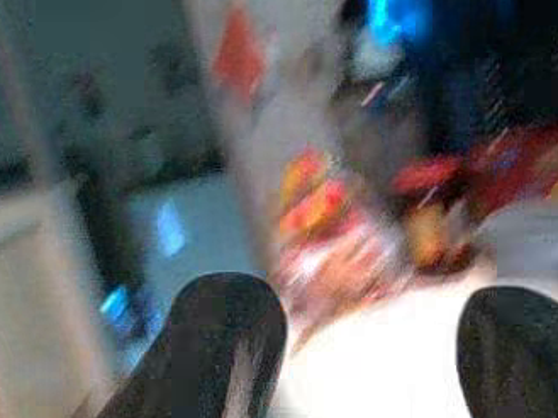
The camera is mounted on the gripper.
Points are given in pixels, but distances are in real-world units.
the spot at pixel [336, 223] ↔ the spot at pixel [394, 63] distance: 21 cm
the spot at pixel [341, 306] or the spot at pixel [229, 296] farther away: the spot at pixel [341, 306]
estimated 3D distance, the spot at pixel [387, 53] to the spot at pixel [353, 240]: 22 cm
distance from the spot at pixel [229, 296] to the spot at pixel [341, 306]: 50 cm
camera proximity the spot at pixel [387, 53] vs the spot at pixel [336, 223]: the spot at pixel [336, 223]
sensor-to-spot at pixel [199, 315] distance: 8 cm
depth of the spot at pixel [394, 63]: 70 cm
